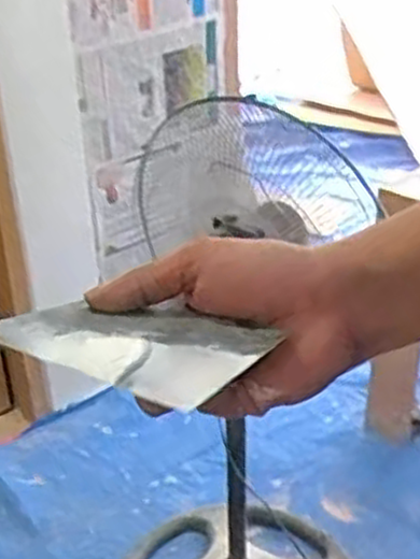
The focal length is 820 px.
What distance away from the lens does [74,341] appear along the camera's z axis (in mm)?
383

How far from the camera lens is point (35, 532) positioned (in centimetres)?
174.0

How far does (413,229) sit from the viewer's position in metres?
0.43

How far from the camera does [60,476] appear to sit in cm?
189.3

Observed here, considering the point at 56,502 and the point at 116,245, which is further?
the point at 116,245

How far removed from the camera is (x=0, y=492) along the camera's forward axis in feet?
5.98

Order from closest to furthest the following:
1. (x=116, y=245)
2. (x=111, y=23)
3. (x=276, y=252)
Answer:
1. (x=276, y=252)
2. (x=111, y=23)
3. (x=116, y=245)

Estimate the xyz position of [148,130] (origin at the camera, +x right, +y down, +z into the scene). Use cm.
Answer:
(-16.1, -37.9, 212.1)

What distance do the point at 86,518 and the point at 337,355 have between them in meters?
1.51

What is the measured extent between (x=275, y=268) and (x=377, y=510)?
150.5 centimetres

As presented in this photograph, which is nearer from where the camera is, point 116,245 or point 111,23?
point 111,23

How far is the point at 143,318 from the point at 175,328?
23 millimetres

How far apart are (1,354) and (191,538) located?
2.377ft

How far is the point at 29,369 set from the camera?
211.6cm

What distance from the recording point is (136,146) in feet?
6.98

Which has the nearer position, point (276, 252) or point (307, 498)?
point (276, 252)

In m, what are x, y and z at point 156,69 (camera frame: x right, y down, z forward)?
(-0.137, -0.524, 2.089)

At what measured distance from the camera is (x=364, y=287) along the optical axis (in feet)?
1.33

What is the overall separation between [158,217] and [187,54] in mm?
427

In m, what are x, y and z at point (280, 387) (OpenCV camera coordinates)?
(0.035, 0.054, 0.407)

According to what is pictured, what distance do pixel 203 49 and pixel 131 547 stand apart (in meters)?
1.26

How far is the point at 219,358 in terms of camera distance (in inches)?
14.40

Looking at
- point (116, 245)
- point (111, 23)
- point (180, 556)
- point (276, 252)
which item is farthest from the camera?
point (116, 245)
